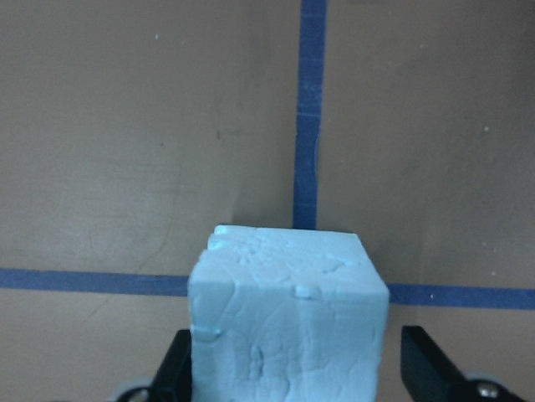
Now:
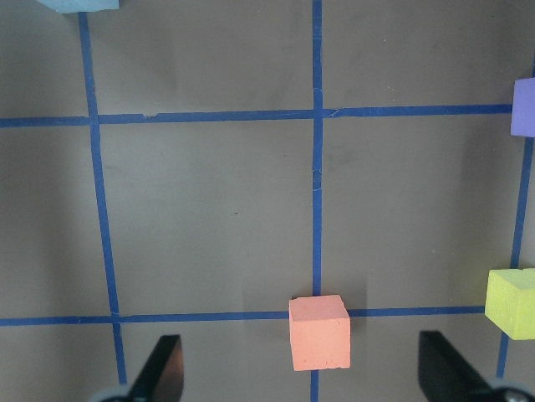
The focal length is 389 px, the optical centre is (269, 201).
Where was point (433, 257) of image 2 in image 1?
out of view
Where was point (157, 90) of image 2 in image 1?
out of view
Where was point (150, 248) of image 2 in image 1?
out of view
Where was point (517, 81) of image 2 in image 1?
out of view
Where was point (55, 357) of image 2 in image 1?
out of view
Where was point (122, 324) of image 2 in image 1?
out of view
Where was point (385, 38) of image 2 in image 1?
[488, 123]
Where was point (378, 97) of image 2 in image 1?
[453, 264]
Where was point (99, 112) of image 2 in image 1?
out of view
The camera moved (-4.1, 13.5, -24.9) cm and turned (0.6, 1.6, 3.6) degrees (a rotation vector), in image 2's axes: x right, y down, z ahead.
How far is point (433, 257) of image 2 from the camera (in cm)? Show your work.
Match in image 1: out of view, so can't triangulate
Depth ~ 45.8 cm
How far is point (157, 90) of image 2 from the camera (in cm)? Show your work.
Match in image 1: out of view, so can't triangulate
Depth ~ 41.5 cm
